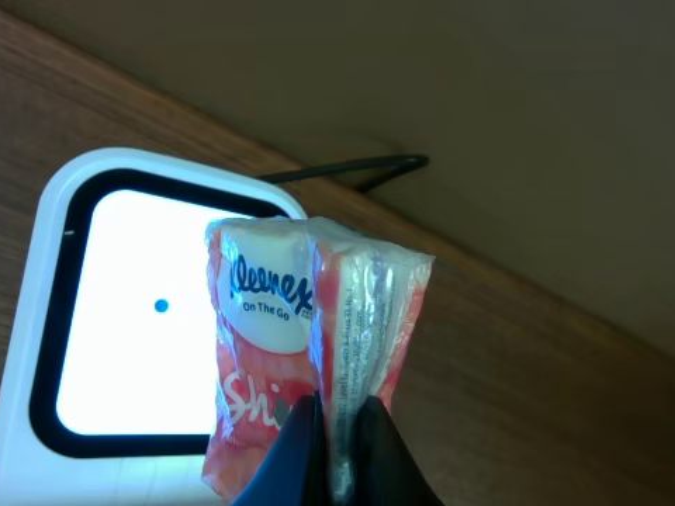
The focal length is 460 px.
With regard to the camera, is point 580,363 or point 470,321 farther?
point 580,363

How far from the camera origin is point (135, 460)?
5.45 inches

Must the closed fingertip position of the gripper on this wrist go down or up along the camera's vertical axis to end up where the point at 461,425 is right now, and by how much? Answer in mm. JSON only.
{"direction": "down", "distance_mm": 75}

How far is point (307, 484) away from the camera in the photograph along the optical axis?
0.209 ft

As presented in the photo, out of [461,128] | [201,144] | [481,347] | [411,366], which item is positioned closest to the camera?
[461,128]

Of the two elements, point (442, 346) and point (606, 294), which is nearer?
point (442, 346)

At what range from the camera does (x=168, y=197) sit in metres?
0.148

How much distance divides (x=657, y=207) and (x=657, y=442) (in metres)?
0.245

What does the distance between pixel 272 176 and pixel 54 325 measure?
165 mm

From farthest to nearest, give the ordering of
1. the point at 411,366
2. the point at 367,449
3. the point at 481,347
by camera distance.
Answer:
the point at 481,347, the point at 411,366, the point at 367,449

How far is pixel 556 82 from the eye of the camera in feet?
0.682

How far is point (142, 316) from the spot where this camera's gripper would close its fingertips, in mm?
79

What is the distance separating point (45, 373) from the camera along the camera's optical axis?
0.129 m

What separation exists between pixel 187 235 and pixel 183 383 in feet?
0.157

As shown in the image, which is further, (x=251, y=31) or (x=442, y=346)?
(x=442, y=346)

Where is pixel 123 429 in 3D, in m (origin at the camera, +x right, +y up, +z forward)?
(-0.065, -0.053, 0.138)

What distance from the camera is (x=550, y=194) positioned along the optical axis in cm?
27.6

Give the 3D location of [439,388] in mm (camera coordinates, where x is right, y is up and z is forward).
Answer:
(65, -86, 289)

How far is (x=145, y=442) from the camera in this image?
0.140 meters

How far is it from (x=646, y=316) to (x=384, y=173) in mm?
280

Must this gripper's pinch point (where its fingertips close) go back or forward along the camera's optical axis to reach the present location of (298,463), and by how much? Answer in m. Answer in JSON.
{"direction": "back", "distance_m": 0.030}

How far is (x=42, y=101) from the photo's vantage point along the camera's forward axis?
22.6 centimetres

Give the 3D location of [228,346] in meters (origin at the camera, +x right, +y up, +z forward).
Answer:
(-0.028, -0.024, 0.120)

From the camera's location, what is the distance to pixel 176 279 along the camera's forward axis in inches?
5.81

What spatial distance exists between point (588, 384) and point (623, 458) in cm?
6.2

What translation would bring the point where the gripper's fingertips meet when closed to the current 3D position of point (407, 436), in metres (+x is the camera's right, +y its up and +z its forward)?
(0.040, -0.072, 0.170)
